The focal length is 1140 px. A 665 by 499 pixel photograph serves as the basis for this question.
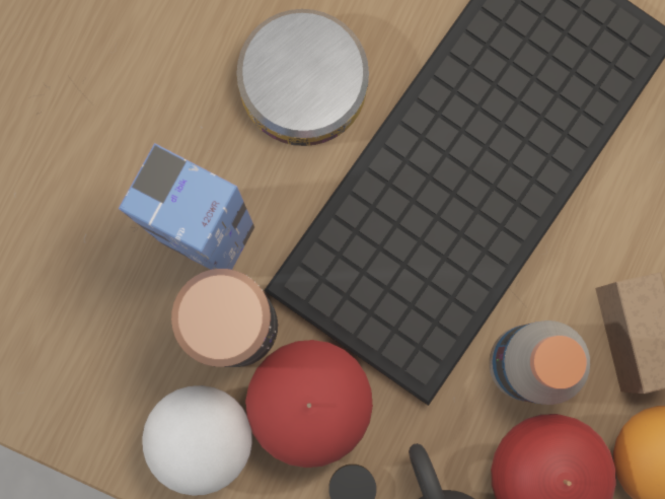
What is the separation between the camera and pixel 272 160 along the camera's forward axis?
75.8 centimetres

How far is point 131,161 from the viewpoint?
756mm

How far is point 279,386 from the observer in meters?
0.68

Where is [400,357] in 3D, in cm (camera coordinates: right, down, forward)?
(4.4, 6.9, 72.8)

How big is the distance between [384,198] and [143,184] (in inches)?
8.02

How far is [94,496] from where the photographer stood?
1437 mm

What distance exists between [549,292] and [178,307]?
0.872ft

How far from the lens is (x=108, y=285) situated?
0.75 m

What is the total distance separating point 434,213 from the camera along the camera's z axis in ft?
2.43

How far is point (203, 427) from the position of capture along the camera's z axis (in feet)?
2.21

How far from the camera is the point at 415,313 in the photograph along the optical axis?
73.1cm

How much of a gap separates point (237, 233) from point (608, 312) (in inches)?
9.69

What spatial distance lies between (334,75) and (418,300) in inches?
6.08

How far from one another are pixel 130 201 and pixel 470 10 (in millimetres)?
295

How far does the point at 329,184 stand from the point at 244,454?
7.37 inches

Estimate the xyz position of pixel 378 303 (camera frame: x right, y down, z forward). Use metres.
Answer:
(0.030, 0.035, 0.735)

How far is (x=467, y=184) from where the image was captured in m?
0.74

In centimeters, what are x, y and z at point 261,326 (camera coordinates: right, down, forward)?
(-3.8, 4.1, 61.2)
